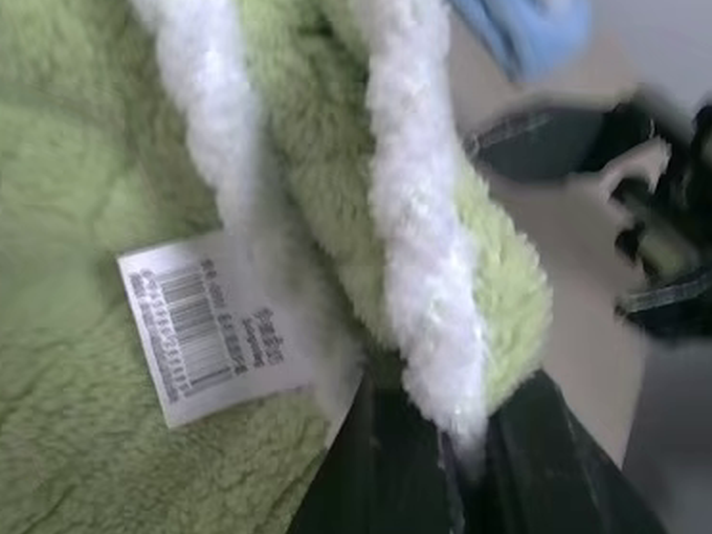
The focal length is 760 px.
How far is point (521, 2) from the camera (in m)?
0.464
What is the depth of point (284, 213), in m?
0.092
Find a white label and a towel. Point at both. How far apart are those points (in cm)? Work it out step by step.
White label: at (219, 343), depth ~ 11.0 cm
Towel: at (98, 52), depth ~ 9.6 cm
Offset across the image ~ 4.0 cm
Depth offset = 11.0 - 9.6 = 1.4 cm
Straight-line distance = sqrt(offset across the image**2 + depth offset**2) = sqrt(4.0**2 + 1.4**2) = 4.2 cm
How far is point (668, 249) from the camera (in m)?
0.238
